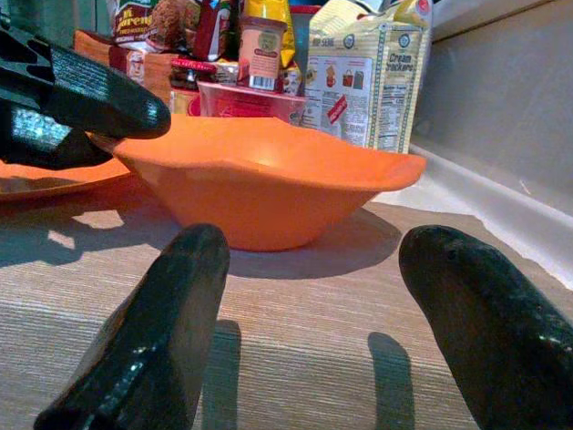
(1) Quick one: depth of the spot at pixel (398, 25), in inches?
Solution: That's 15.6 in.
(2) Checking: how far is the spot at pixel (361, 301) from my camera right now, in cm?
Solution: Roughly 16.9 cm.
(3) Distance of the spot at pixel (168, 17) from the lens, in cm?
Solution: Looks like 49.3 cm.
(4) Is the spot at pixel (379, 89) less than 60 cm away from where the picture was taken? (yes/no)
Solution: yes
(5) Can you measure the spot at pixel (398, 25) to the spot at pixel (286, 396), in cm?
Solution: It's about 39.6 cm.
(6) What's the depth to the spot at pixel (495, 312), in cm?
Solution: It's 6.5 cm away.
